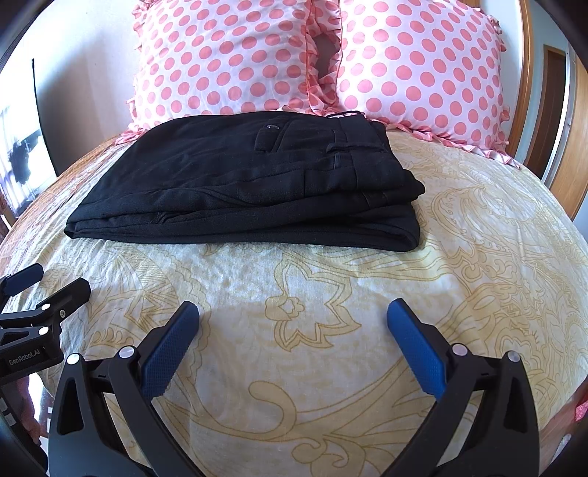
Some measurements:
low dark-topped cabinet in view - False.
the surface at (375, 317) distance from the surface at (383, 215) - 6.5 cm.
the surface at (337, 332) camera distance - 10.2 cm.
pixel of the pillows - (280, 55)
